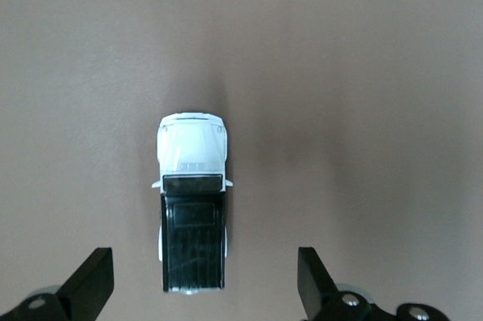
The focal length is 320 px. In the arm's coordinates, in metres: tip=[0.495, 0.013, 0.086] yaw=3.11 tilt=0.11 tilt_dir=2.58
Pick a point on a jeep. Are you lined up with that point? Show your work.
Jeep: pixel (192, 181)
Going straight down, the gripper lands at: (203, 218)
Error right in the image ≈ -0.007 m
Error up in the image ≈ 0.025 m
Image right, in the arm's axes = (cos(yaw), sin(yaw)) = (cos(3.11), sin(3.11)) = (-1.000, 0.032)
Image up, in the arm's axes = (-sin(yaw), cos(yaw)) = (-0.032, -1.000)
Move = error right * image right + error up * image up = -0.007 * (-1.000, 0.032) + 0.025 * (-0.032, -1.000) = (0.006, -0.025) m
Goal = tip + move = (0.495, 0.013) + (0.006, -0.025) = (0.501, -0.012) m
Distance to move = sqrt(0.006^2 + (-0.025)^2) = 0.026 m
Lined up (within 0.02 m)? 0.026 >= 0.02, so no
